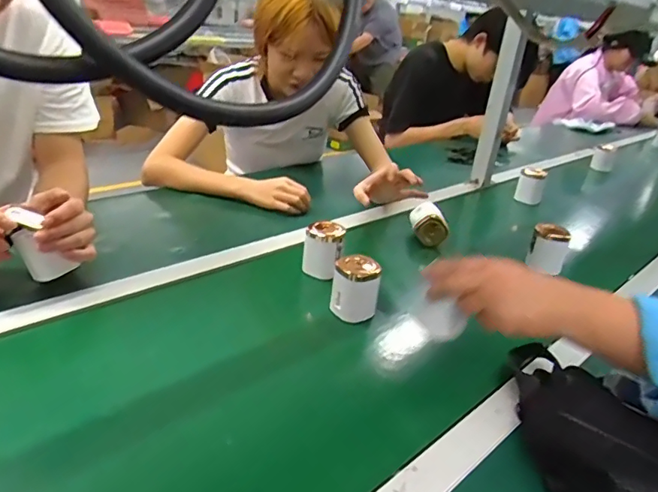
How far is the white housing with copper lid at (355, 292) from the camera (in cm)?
68.3
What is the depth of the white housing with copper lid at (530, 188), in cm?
119.5
